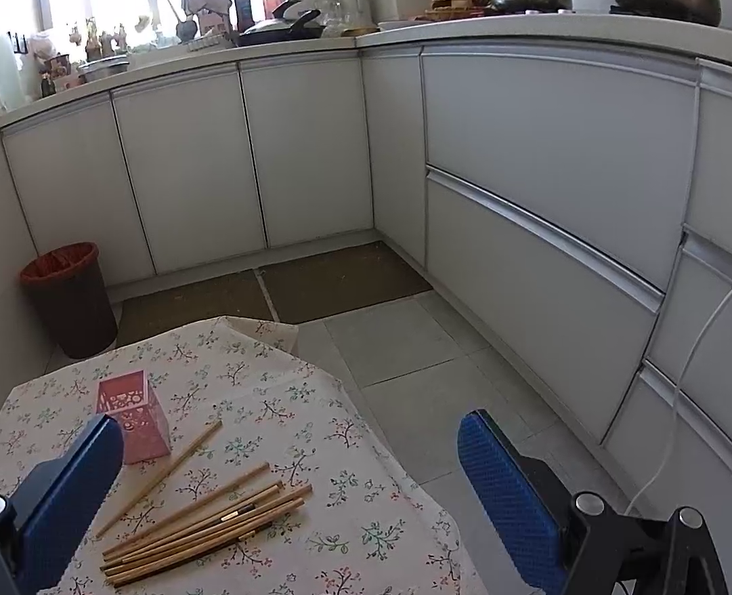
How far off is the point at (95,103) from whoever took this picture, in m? 0.958 meters
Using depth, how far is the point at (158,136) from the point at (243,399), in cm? 94.3 centimeters
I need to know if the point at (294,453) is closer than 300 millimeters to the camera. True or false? false
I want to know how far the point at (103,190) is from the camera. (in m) 1.097 meters
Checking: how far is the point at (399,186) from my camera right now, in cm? 127.5 centimeters
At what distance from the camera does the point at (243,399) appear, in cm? 57.9 centimeters
